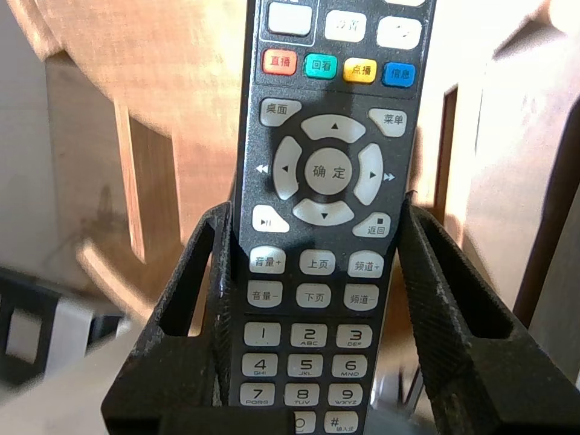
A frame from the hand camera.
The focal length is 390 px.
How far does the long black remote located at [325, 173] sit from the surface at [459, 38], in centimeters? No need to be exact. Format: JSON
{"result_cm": 18}
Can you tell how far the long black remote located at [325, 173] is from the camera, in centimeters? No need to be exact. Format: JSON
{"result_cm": 10}
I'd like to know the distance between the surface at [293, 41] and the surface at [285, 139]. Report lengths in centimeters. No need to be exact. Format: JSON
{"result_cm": 2}
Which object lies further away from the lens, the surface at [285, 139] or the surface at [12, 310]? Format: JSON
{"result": "surface at [12, 310]"}
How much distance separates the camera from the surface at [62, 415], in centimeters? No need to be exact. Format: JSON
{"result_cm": 28}
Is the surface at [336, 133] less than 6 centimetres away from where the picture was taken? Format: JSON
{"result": false}
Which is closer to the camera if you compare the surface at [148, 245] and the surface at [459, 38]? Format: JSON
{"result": "surface at [459, 38]"}
